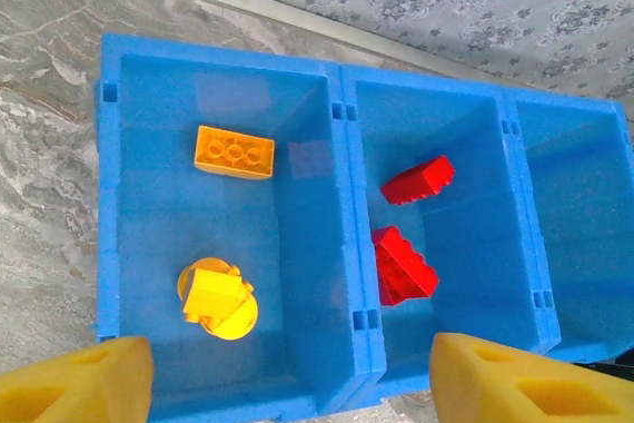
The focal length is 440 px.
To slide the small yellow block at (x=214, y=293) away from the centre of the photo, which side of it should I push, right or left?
Right
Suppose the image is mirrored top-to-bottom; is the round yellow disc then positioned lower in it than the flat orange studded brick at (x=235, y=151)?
No
